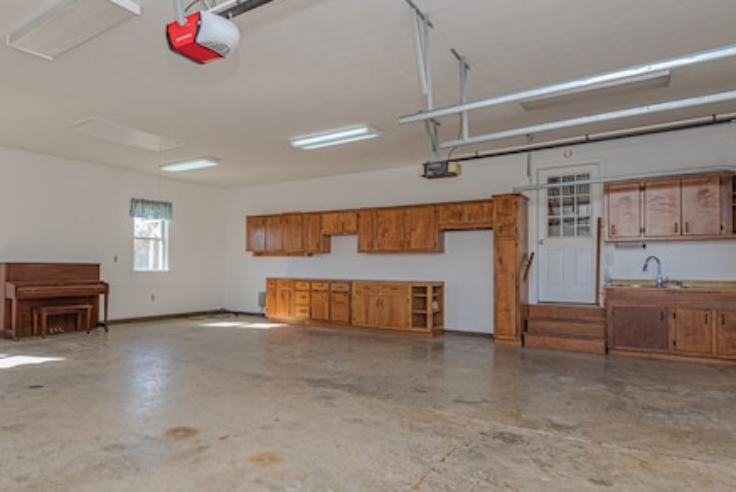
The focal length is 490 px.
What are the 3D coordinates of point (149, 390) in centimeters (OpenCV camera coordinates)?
(-204, 134, 425)

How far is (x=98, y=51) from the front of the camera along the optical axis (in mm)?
3956

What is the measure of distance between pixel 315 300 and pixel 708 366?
232 inches

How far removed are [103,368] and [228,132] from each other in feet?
11.2

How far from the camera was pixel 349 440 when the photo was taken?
322cm

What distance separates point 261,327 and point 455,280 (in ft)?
11.7

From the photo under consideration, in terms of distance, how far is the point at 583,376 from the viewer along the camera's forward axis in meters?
5.41

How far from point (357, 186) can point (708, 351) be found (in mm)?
5917

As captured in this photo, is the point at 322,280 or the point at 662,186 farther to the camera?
the point at 322,280

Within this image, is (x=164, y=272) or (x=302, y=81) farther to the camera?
(x=164, y=272)

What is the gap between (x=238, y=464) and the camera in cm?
274

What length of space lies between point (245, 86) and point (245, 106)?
64 cm

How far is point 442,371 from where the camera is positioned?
5.49 meters

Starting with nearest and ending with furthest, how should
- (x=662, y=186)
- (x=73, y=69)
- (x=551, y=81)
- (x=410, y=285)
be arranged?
1. (x=73, y=69)
2. (x=551, y=81)
3. (x=662, y=186)
4. (x=410, y=285)

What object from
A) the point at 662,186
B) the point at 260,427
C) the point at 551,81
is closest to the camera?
the point at 260,427

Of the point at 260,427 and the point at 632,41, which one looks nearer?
the point at 260,427

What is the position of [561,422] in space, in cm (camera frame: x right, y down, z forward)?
(142, 132, 382)

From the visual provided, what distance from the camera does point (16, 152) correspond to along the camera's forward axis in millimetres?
7226

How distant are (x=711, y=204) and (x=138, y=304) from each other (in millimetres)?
9230

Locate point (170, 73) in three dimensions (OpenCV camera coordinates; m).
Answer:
(-1.89, -1.64, 4.48)

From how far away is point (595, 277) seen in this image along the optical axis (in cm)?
752

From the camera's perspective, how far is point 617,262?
7.41m

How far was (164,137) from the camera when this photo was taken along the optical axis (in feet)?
21.8
